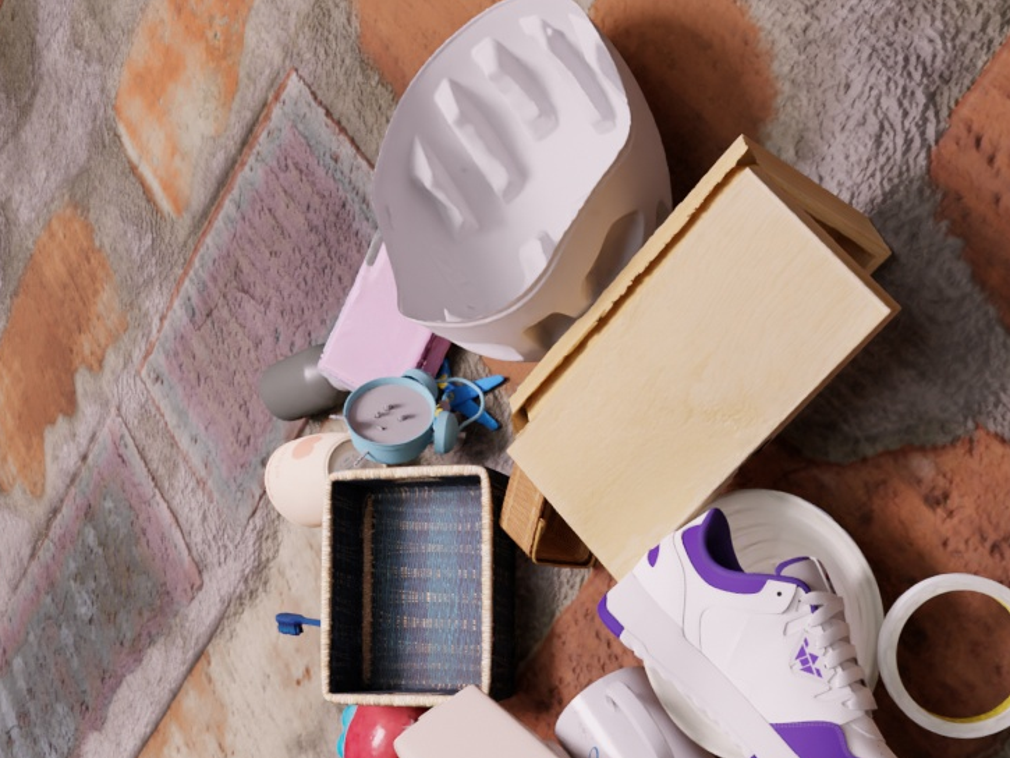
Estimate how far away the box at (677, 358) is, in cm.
82.5
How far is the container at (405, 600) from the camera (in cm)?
103.0
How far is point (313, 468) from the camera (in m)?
1.097
